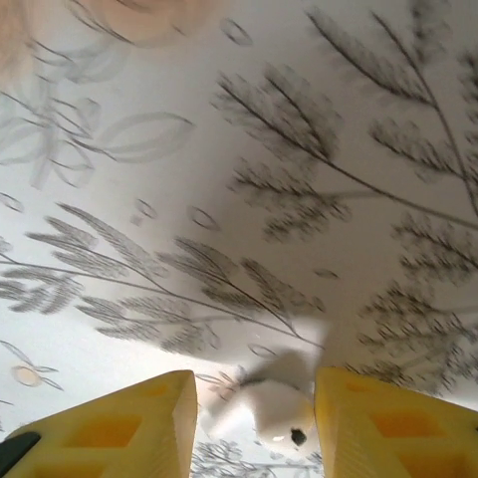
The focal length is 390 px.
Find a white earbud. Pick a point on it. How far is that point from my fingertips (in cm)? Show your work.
Where the fingertips would meet: pixel (255, 386), depth ≈ 9.3 cm
White earbud: pixel (282, 412), depth ≈ 9.5 cm
Ahead = object depth − fingertip depth = 9.5 − 9.3 = 0.2 cm
Right of the fingertips ≈ 0.6 cm
Down from the fingertips ≈ 0.7 cm
Total distance = √(ahead² + right² + down²) = √(0.2² + 0.6² + 0.7²) = 0.9 cm
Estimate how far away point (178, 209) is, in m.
0.085
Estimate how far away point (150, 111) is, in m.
0.077
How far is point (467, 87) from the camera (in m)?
0.066
